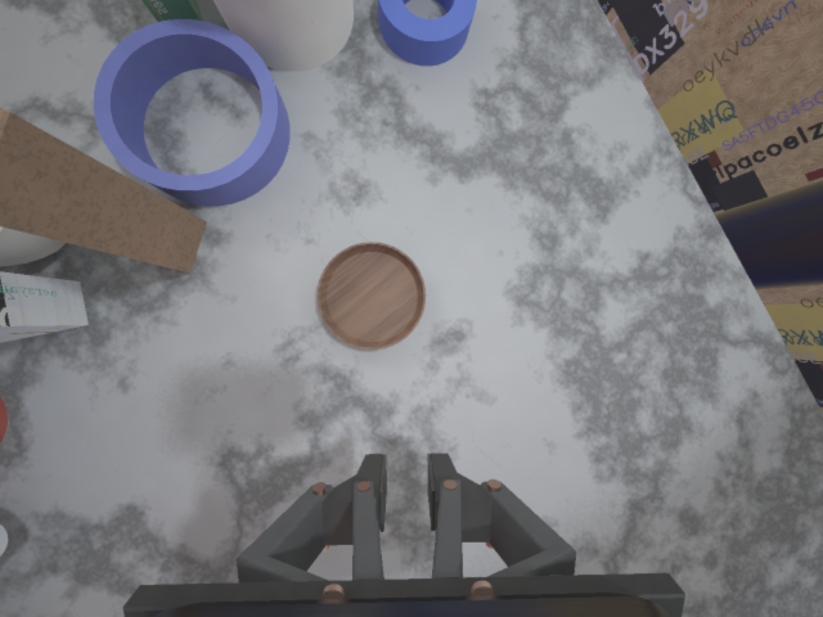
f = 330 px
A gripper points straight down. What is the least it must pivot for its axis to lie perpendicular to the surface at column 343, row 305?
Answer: 0°.
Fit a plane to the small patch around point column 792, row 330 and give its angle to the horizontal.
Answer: 90°.
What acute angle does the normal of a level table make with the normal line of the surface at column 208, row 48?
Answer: 90°.
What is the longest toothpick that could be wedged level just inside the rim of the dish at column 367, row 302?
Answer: 6cm.
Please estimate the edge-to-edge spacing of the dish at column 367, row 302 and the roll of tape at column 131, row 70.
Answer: 6cm.
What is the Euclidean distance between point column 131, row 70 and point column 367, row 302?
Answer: 18cm.
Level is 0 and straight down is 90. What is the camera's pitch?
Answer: 85°.
